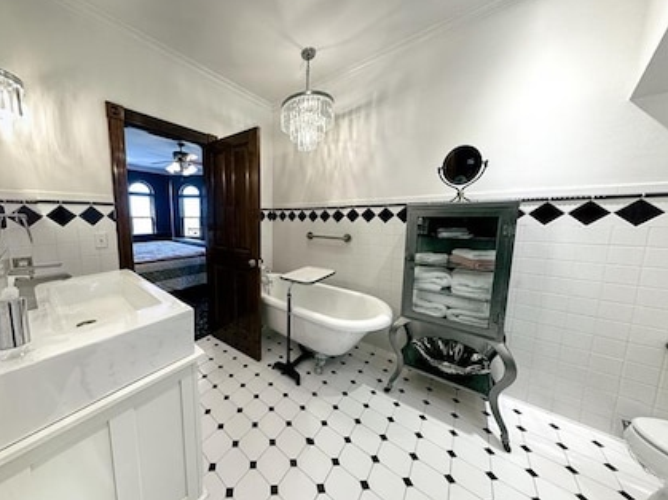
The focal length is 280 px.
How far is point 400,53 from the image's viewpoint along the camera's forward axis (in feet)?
6.76

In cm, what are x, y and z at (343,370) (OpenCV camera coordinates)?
(0, 87, 214)

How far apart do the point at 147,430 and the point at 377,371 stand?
5.35 ft

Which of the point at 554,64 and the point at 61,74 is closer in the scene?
the point at 61,74

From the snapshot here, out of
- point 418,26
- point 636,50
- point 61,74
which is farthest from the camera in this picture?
point 418,26

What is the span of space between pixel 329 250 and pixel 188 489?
1.81m

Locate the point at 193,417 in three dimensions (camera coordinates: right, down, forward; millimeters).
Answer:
(-544, 625, 970)

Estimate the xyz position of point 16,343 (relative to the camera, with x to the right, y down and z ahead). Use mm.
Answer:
(-800, 236, 542)

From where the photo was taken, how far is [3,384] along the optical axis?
49 centimetres

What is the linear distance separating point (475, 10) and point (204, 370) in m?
2.90

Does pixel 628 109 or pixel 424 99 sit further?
pixel 424 99

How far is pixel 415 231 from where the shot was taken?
1.80 meters

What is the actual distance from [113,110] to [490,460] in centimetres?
283

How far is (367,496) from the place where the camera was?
1.33 meters

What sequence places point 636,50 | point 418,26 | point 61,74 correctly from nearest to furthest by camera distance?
1. point 61,74
2. point 636,50
3. point 418,26

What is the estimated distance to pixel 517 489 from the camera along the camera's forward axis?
1498mm

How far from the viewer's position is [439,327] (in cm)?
187

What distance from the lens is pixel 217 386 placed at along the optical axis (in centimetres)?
180

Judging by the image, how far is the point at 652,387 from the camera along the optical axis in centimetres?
179

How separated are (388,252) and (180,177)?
575 centimetres

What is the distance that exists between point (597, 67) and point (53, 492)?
8.90 ft

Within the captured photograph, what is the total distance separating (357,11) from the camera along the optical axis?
65.4 inches

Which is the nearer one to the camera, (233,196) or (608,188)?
(608,188)
